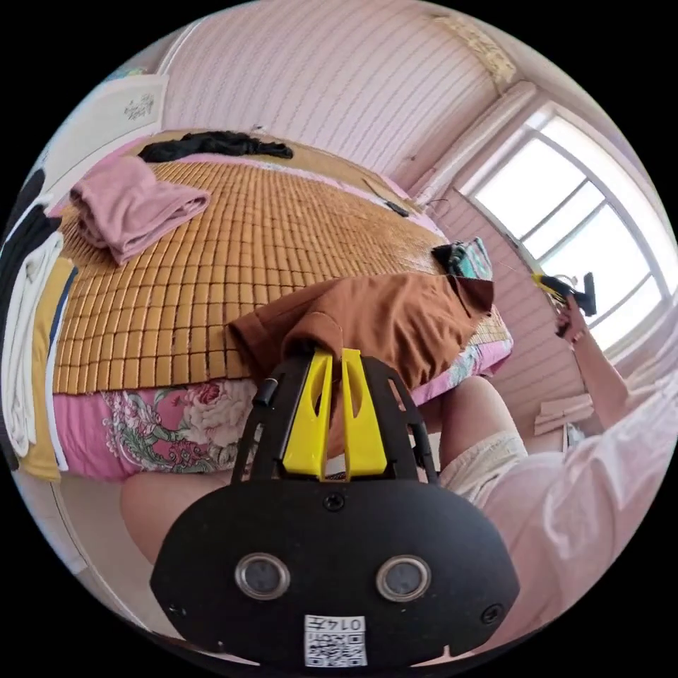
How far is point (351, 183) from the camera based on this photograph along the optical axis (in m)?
0.88

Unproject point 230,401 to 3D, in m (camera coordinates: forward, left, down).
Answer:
(0.216, 0.135, 0.068)

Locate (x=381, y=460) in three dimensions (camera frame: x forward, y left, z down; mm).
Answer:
(63, -14, 41)

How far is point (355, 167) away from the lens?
1202mm

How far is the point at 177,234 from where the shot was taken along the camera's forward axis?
27.0cm

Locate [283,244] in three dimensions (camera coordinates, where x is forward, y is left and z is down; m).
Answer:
(0.387, 0.124, -0.218)

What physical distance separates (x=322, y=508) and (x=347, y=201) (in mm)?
902

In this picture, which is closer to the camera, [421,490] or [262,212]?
[421,490]

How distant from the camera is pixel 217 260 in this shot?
0.29 m

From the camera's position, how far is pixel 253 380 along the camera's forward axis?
0.24 metres

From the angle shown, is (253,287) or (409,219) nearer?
(253,287)

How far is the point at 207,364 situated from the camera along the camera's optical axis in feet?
0.71

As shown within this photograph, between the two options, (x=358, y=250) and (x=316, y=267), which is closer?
(x=316, y=267)

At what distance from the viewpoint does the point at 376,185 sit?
1095mm

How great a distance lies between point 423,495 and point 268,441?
56mm

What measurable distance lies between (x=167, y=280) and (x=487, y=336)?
101.1 cm

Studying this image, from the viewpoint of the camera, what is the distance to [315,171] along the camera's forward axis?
2.484 ft

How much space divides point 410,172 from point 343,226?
1.96m

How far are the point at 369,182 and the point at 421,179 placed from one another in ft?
3.82

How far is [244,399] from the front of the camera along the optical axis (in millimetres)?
227

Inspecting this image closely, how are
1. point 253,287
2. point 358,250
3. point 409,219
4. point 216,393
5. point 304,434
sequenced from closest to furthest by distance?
point 304,434 < point 216,393 < point 253,287 < point 358,250 < point 409,219

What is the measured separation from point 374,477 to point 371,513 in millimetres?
18

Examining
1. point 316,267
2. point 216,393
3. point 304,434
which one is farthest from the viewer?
point 316,267
